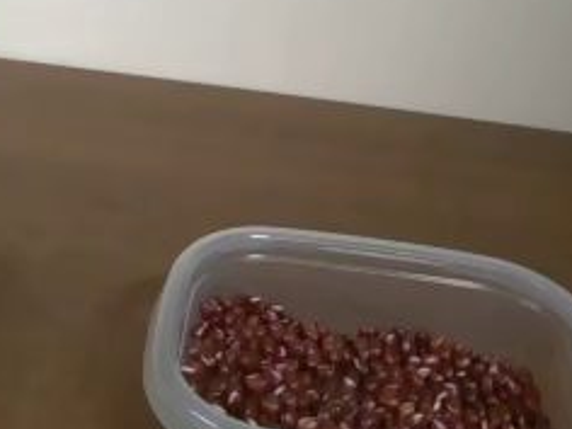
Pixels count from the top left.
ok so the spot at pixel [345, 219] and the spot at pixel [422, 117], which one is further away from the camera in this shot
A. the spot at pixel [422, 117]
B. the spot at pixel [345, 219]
A
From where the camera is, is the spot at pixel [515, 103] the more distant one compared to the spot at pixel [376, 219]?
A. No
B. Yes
B
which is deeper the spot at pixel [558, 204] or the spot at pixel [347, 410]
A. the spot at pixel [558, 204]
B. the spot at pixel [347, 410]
A
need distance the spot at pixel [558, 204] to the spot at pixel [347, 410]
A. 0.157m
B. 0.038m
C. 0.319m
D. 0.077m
C
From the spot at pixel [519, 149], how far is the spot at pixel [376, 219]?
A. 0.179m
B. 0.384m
A
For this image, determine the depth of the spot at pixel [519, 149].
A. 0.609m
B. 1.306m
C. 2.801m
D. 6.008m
A
